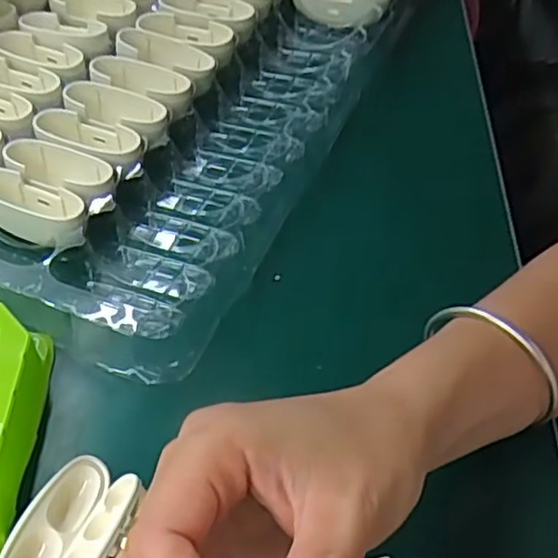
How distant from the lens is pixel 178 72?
1.451ft

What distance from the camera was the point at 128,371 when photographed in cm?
30.7

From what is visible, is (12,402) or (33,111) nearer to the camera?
(12,402)

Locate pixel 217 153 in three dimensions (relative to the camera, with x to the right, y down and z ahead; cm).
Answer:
(-4.0, -7.5, 43.0)

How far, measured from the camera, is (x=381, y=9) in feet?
1.68

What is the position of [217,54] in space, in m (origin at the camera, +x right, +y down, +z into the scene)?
(-0.045, -0.143, 0.468)

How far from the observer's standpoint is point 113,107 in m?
0.43

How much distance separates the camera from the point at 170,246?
14.53 inches

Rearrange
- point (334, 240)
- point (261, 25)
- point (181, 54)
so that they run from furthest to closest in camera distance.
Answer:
point (261, 25)
point (181, 54)
point (334, 240)

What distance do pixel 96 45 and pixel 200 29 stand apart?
0.07 meters

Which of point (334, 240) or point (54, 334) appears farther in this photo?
point (334, 240)

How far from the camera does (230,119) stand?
457 mm

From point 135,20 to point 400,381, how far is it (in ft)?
1.19

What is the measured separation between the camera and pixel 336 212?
1.387 feet

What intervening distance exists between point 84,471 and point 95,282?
0.392 feet

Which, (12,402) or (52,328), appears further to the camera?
(52,328)

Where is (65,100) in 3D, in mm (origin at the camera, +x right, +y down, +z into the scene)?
(-133, -108, 416)

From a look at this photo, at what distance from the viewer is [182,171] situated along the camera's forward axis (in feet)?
1.36

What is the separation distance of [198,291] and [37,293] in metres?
0.09

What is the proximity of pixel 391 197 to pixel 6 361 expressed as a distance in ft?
0.88

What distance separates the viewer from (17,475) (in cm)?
25.7

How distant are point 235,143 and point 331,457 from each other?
29.7 centimetres

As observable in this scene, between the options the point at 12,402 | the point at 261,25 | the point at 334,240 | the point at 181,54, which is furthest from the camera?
the point at 261,25
